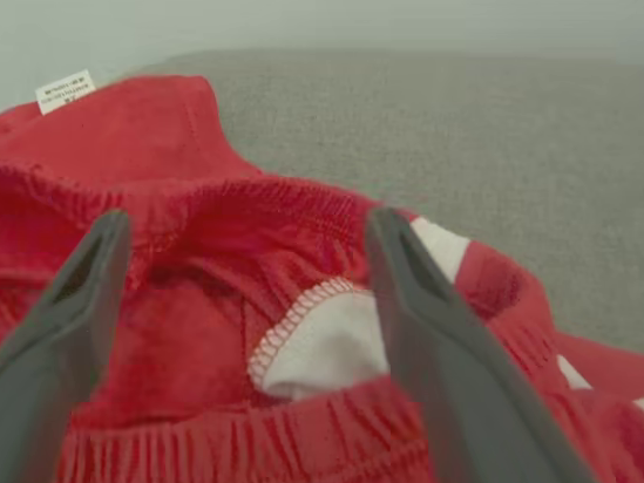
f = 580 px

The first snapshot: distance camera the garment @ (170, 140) 0.231 m
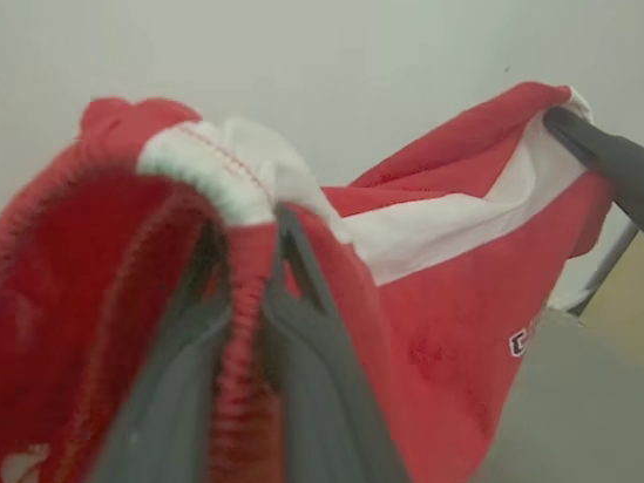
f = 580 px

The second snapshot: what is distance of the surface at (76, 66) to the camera 0.247 m
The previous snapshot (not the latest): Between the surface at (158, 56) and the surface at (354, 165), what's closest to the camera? the surface at (354, 165)
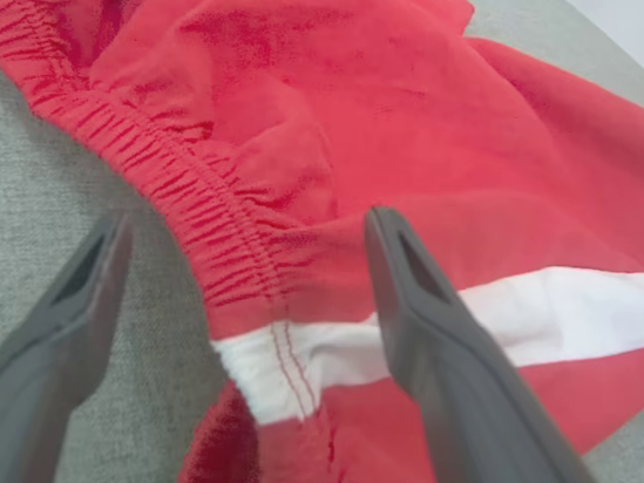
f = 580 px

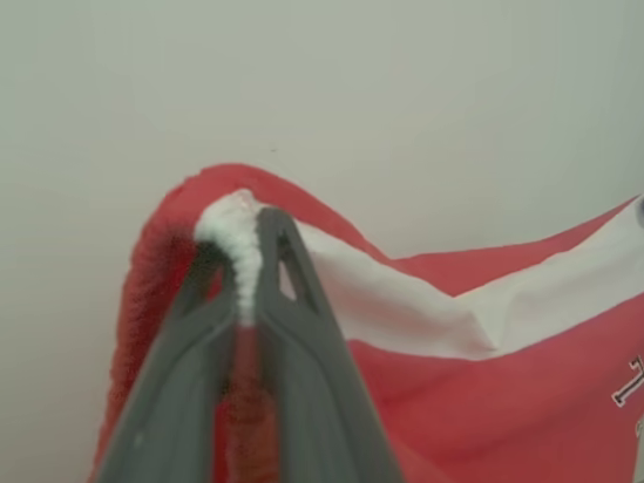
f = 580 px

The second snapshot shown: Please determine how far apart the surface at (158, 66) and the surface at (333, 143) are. 0.165 m
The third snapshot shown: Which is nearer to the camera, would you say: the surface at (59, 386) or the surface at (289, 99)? the surface at (59, 386)
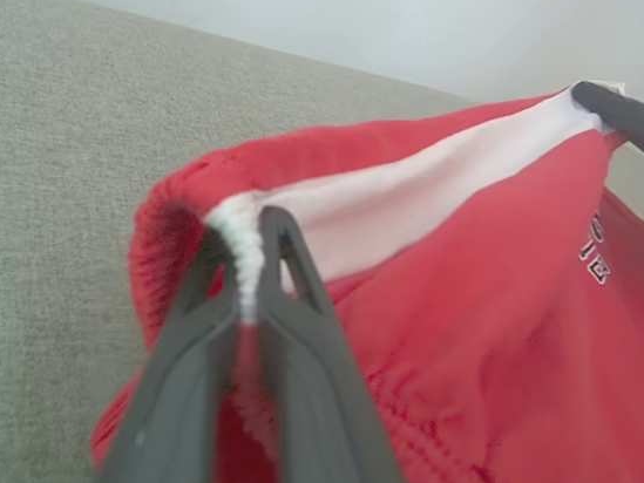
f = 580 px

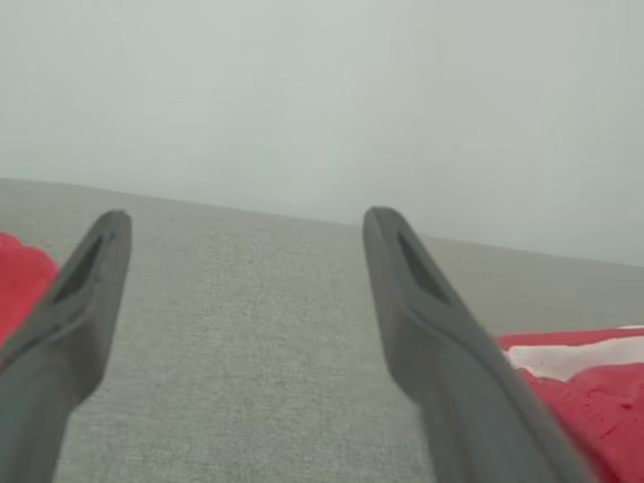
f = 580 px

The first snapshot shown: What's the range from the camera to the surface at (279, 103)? 0.328 m
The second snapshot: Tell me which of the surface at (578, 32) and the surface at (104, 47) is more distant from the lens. the surface at (578, 32)
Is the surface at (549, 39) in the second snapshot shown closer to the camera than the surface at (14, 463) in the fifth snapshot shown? no
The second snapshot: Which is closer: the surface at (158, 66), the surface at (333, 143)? the surface at (158, 66)
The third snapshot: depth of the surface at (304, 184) 0.137 m
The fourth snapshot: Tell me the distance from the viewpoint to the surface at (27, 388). 0.207 m
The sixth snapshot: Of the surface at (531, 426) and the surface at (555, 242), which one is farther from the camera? the surface at (555, 242)
